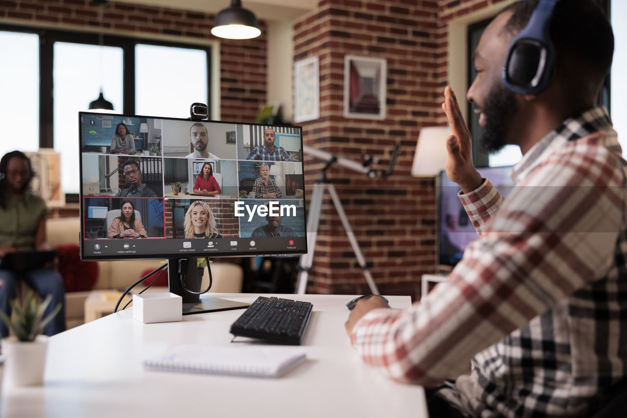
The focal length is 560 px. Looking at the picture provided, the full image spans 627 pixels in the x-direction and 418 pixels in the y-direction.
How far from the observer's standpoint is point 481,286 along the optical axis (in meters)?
0.76

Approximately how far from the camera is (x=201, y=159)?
4.92ft

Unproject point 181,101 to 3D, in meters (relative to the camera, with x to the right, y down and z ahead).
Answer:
(-1.30, -1.06, 5.54)

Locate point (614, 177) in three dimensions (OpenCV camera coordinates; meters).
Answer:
(0.42, -0.04, 0.78)

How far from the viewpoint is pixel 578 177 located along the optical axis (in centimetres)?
76

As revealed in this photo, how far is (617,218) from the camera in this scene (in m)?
0.77

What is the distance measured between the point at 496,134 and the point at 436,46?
387cm

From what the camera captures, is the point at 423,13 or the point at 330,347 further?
the point at 423,13

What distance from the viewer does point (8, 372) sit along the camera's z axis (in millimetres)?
839

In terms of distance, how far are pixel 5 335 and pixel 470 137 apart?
292cm

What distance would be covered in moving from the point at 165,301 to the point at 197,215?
25 centimetres

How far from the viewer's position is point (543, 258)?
29.4 inches

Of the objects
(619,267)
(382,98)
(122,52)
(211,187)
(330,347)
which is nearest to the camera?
(619,267)

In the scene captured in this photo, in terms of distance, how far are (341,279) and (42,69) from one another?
10.6 ft

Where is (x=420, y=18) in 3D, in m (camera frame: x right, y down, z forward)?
(0.85, -1.52, 4.49)

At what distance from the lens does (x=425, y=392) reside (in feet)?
3.71

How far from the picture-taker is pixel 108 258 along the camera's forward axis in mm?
1391

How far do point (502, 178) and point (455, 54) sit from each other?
1.44 meters

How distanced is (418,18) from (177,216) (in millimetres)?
3582

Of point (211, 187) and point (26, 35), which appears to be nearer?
point (211, 187)

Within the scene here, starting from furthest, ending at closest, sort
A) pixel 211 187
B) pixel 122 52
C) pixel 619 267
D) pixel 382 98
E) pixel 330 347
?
1. pixel 122 52
2. pixel 382 98
3. pixel 211 187
4. pixel 330 347
5. pixel 619 267

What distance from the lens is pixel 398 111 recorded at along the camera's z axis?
4406mm

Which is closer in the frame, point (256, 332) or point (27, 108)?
point (256, 332)
